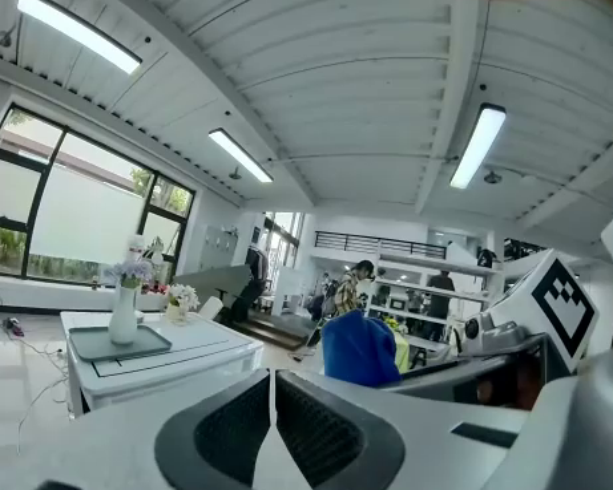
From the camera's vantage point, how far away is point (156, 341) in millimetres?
595

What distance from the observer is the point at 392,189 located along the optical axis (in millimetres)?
3361

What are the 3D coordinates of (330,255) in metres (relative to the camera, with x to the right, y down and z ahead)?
(0.758, 0.328, 6.390)

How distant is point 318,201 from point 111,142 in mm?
3856

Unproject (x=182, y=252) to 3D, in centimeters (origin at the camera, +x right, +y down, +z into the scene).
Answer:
(-248.1, 11.2, 358.5)

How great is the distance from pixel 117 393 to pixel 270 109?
8.558ft

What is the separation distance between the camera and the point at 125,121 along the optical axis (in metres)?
2.065

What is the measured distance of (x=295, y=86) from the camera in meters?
1.746

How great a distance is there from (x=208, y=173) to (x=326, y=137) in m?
2.569

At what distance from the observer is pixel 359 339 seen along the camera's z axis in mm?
132

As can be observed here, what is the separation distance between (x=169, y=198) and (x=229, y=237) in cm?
145.0

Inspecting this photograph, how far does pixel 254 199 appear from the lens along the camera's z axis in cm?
473.7

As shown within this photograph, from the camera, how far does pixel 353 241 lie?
21.954 feet

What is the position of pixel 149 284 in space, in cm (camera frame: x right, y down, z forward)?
(-279.4, 66.0, 288.5)

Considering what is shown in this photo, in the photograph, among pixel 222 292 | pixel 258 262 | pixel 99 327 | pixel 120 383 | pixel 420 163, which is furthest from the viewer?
pixel 258 262

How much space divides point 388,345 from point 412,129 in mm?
2576

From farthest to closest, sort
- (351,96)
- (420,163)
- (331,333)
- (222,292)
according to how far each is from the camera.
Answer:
1. (222,292)
2. (420,163)
3. (351,96)
4. (331,333)

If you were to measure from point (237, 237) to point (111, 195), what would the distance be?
2.579m

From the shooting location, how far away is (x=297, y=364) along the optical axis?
9.146 ft

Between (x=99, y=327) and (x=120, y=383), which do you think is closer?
(x=120, y=383)

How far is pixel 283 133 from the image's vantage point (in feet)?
8.040

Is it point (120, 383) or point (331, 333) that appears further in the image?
point (120, 383)

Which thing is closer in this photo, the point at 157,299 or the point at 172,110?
the point at 172,110
